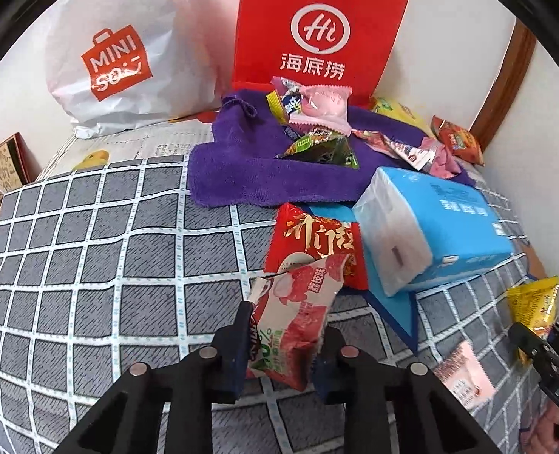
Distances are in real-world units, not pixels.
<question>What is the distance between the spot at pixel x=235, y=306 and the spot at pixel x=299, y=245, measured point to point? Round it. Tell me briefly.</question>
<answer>5 cm</answer>
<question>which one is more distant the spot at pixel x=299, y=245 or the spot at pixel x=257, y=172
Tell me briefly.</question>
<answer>The spot at pixel x=257, y=172.</answer>
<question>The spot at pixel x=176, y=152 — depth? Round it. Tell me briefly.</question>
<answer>23 cm from the camera.</answer>
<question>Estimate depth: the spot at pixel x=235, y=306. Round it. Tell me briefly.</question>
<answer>It's roughly 13 cm from the lens.</answer>
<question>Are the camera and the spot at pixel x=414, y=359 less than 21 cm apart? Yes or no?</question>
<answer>yes</answer>
